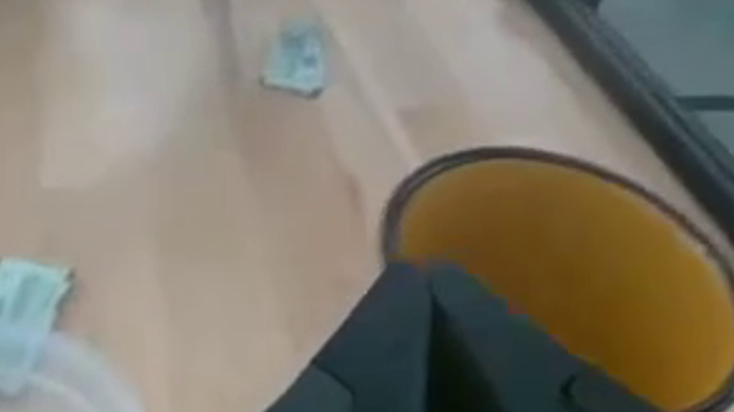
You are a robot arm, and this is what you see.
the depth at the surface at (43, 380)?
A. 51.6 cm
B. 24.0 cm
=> B
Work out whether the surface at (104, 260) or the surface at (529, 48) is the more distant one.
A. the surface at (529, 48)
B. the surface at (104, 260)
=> A
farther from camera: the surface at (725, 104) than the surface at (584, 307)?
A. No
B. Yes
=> B
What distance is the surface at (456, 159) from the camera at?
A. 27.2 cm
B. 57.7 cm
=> A
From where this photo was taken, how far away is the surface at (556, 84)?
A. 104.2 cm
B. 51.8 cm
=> B
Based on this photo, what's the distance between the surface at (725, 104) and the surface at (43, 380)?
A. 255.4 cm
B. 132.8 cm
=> A
